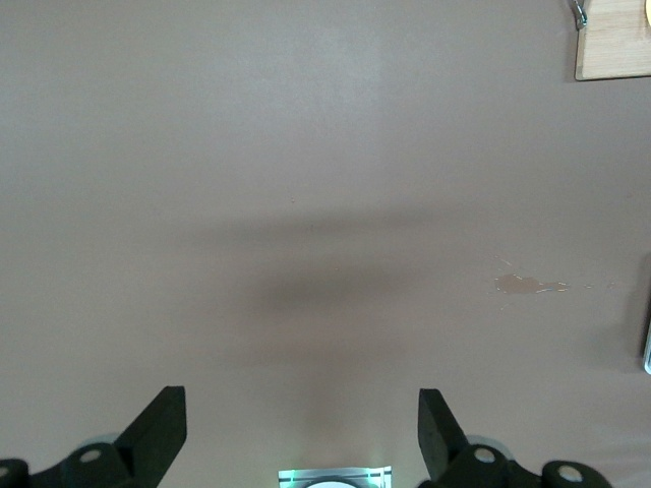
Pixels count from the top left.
- Give the depth of the spot at pixel column 610, row 342 relative to the camera. Report lengths in cm.
- 60.7 centimetres.
- How far from the camera would you say the spot at pixel column 343, row 407 is (cm)?
- 62.9 centimetres.
- Which lies at a shorter distance from the camera: the spot at pixel column 353, row 105 or the spot at pixel column 288, row 449?
- The spot at pixel column 353, row 105.
- Can you tell how far the spot at pixel column 339, row 361 is from the camera (cm)?
- 60.7 centimetres.
- Determine the distance from the spot at pixel column 288, row 449 to the spot at pixel column 383, row 436. Report lengths in cm.
- 16.0 centimetres.
